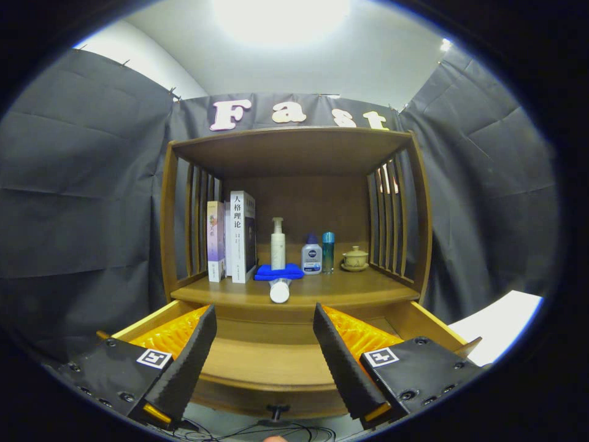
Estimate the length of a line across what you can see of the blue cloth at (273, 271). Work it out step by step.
True size ≈ 12.2 cm
Endpoints: (256, 273), (302, 270)
Size in pixels = sqrt((302 - 256)^2 + (273 - 270)^2) = 46 px
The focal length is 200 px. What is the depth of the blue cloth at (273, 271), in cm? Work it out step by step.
Depth = focal length * true size / size in pixels = 200 * 12.2 / 46 = 53.0 cm
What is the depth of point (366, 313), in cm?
41.8
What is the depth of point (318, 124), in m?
1.197
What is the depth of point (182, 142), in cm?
38.6
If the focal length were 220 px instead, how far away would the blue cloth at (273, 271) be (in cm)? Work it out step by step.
Depth = focal length * true size / size in pixels = 220 * 12.2 / 46 = 58.3 cm
